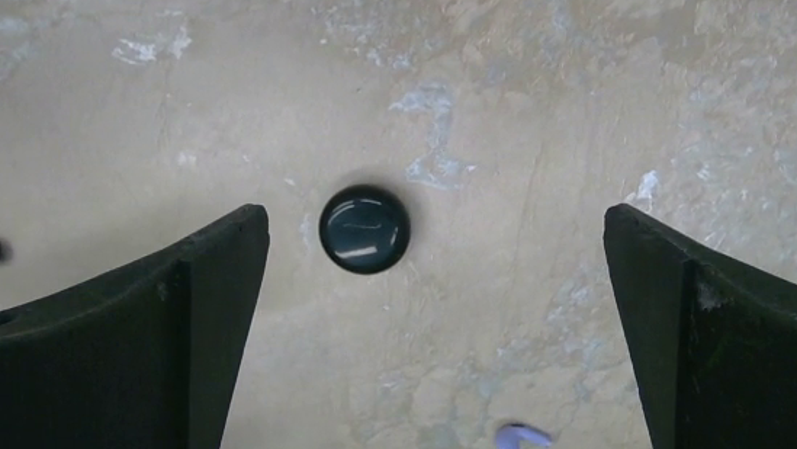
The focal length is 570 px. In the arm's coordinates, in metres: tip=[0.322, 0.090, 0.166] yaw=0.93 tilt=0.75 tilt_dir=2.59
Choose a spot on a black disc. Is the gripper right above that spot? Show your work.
Black disc: at (365, 228)
Where the gripper would land: (462, 142)
Error right in the picture ≈ -0.051 m
Error up in the picture ≈ -0.043 m
Picture right, in the arm's axes = (cos(yaw), sin(yaw)) = (cos(0.93), sin(0.93)) = (0.598, 0.802)
Picture up, in the arm's axes = (-sin(yaw), cos(yaw)) = (-0.802, 0.598)
Move = error right × picture right + error up × picture up = -0.051 × (0.598, 0.802) + (-0.043) × (-0.802, 0.598) = (0.004, -0.067) m
Goal = tip + move = (0.322, 0.090) + (0.004, -0.067) = (0.326, 0.023) m
Distance to move = √(0.004² + (-0.067)²) = 0.067 m
Lined up (within 0.02 m)? 0.067 ≥ 0.02, so no
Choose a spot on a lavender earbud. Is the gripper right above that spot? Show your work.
Lavender earbud: at (520, 438)
Where the gripper would land: (462, 142)
Error right in the picture ≈ 0.032 m
Error up in the picture ≈ -0.175 m
Picture right, in the arm's axes = (cos(yaw), sin(yaw)) = (cos(0.93), sin(0.93)) = (0.598, 0.802)
Picture up, in the arm's axes = (-sin(yaw), cos(yaw)) = (-0.802, 0.598)
Move = error right × picture right + error up × picture up = 0.032 × (0.598, 0.802) + (-0.175) × (-0.802, 0.598) = (0.159, -0.079) m
Goal = tip + move = (0.322, 0.090) + (0.159, -0.079) = (0.481, 0.011) m
Distance to move = √(0.159² + (-0.079)²) = 0.178 m
Lined up (within 0.02 m)? 0.178 ≥ 0.02, so no
